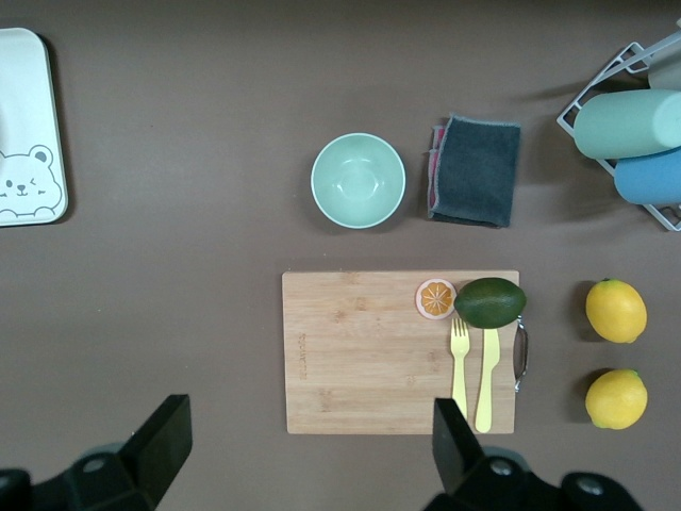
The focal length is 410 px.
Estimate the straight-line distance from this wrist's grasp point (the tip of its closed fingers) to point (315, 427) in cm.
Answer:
47.8

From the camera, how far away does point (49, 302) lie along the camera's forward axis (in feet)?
2.00

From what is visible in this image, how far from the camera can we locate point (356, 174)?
56.3cm

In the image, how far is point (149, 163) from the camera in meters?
0.59

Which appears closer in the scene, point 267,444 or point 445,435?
point 445,435

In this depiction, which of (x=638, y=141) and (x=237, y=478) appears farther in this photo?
(x=237, y=478)

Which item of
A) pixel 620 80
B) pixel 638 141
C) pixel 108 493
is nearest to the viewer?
pixel 108 493

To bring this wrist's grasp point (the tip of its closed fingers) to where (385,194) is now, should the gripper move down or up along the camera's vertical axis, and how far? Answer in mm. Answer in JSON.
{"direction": "up", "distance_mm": 144}

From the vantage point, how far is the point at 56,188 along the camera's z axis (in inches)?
23.15

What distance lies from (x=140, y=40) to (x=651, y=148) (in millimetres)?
652

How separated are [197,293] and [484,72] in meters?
0.51

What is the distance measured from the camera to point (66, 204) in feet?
1.94

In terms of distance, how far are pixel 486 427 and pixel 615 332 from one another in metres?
0.21

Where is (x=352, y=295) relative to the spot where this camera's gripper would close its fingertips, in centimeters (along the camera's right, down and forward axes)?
(2.4, -0.6, 41.5)

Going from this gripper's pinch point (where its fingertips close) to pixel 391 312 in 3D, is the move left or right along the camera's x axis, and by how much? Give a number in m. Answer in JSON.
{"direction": "right", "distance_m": 0.078}

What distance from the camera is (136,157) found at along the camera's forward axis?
58.6 cm

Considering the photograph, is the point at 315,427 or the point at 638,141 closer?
the point at 638,141

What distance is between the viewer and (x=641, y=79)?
543 millimetres

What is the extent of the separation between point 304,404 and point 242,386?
3.85 inches

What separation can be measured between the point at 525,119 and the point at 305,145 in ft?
1.00

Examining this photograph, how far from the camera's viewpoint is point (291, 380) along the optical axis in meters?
0.59

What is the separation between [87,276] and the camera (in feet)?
1.99

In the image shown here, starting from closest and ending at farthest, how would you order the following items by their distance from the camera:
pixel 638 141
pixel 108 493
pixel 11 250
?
pixel 108 493 < pixel 638 141 < pixel 11 250

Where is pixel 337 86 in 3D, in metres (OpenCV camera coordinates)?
(-0.007, -0.236, 0.567)

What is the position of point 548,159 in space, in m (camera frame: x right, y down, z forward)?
(0.284, -0.136, 0.565)

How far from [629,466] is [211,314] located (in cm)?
65.6

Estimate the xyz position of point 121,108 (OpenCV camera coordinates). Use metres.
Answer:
(-0.315, -0.212, 0.581)
